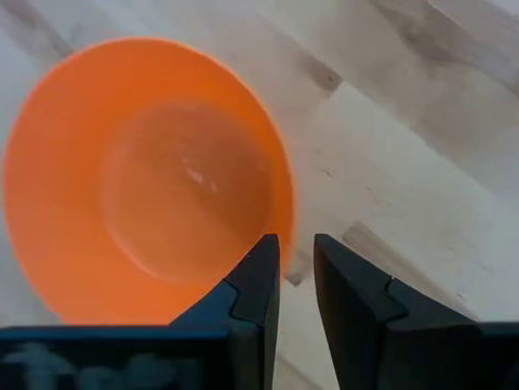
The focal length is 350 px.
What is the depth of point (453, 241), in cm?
15.1
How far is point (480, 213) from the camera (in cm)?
14.7
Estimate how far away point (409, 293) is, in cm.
6.9
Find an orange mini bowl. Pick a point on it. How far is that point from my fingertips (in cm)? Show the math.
Where the fingertips would meet: pixel (305, 252), depth ≈ 10.9 cm
Orange mini bowl: pixel (144, 184), depth ≈ 17.1 cm
Forward = object depth − fingertip depth = 17.1 − 10.9 = 6.2 cm
Right of the fingertips ≈ -7.2 cm
Down from the fingertips ≈ -2.2 cm
Distance = √(forward² + right² + down²) = √(6.2² + (-7.2)² + (-2.2)²) = 9.8 cm
